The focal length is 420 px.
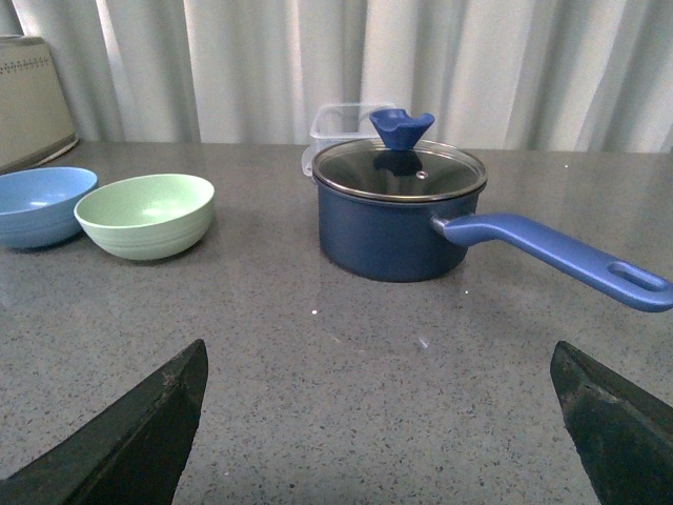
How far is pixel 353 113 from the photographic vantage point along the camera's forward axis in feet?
2.442

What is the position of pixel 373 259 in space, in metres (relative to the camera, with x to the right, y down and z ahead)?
(0.034, 0.001, 0.382)

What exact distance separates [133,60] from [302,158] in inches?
13.54

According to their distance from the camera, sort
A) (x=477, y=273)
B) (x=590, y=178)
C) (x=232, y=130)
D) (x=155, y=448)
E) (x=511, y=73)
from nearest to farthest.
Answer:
(x=155, y=448), (x=477, y=273), (x=590, y=178), (x=511, y=73), (x=232, y=130)

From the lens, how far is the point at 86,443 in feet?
0.217

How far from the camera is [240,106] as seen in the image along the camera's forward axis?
0.763 metres

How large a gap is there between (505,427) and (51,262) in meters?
0.443

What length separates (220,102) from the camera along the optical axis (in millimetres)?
752

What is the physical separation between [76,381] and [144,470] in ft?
0.877

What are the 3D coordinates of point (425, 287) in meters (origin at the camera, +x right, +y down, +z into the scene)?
(0.081, 0.027, 0.385)

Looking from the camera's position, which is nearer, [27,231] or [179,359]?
[179,359]

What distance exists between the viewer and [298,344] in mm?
321

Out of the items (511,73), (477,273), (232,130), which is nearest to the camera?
(477,273)

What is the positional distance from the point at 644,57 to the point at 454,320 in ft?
2.203

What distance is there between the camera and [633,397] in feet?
0.257

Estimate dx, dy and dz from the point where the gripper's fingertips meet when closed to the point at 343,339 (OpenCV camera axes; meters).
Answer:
(-0.003, 0.041, 0.226)

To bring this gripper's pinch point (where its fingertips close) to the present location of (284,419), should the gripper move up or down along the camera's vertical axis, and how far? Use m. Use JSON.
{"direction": "down", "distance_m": 0.079}

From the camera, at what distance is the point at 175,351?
1.033ft

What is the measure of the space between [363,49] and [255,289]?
1.695 ft

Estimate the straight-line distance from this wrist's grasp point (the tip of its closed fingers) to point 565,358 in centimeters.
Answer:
4.5

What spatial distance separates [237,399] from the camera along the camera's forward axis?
0.909 ft

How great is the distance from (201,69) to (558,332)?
27.00 inches

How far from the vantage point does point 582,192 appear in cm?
59.2

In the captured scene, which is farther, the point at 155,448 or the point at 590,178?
the point at 590,178

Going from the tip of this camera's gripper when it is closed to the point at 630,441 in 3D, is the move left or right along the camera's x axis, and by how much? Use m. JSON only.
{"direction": "right", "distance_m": 0.046}

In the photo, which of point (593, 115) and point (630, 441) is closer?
point (630, 441)

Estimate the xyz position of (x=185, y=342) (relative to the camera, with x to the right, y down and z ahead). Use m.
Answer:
(-0.117, 0.066, 0.324)
